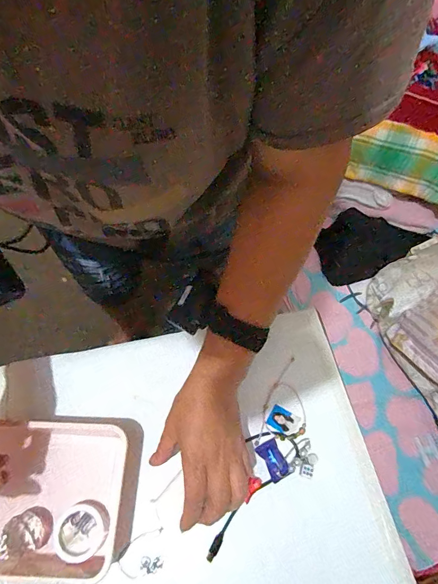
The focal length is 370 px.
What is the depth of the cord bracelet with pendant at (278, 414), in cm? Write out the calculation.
Edges: (293, 356), (264, 436)
Actual span ≈ 10.6 cm
Span in the image = √((293 − 264)² + (436 − 356)²) = 85 px
Distance from the camera = focal length × actual span / span in the image = 370 × 10.6 / 85 = 46.1 cm
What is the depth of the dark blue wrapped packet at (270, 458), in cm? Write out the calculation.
Edges: (263, 442), (283, 478)
Actual span ≈ 4.7 cm
Span in the image = √((283 − 263)² + (478 − 442)²) = 41 px
Distance from the camera = focal length × actual span / span in the image = 370 × 4.7 / 41 = 42.4 cm
